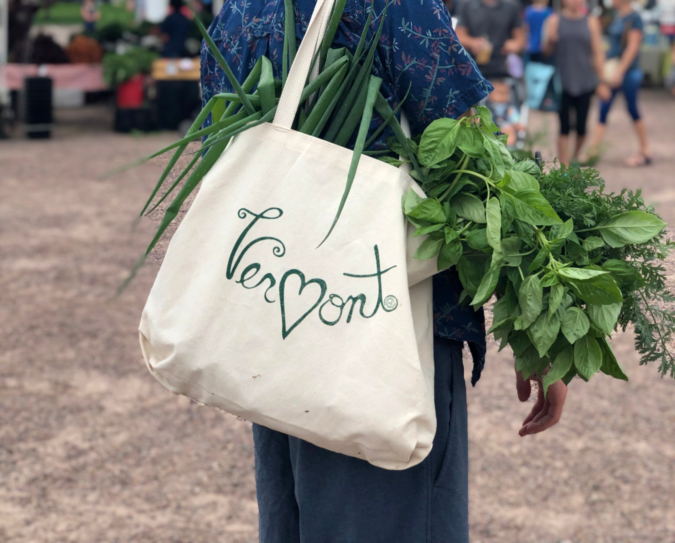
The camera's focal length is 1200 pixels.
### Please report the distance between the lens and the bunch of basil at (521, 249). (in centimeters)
199 centimeters

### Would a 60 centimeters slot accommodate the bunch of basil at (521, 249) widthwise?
Yes

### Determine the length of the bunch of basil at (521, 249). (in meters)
0.52 meters

